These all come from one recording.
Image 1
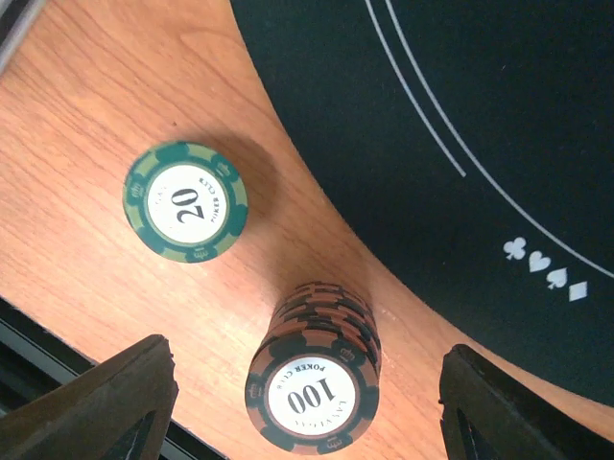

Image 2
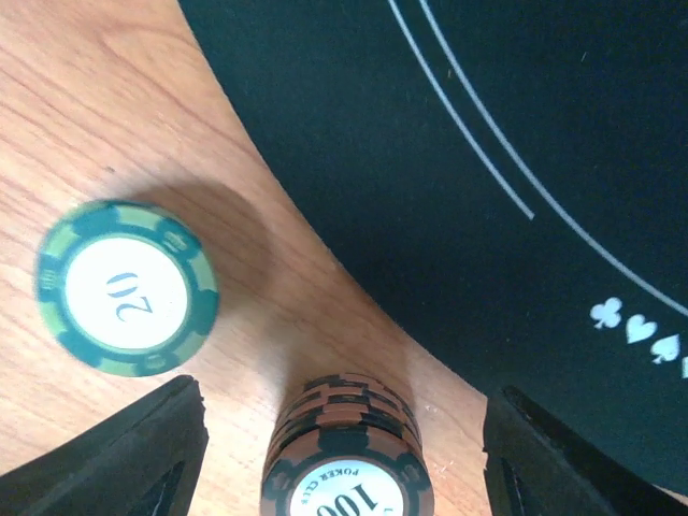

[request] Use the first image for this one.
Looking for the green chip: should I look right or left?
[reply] left
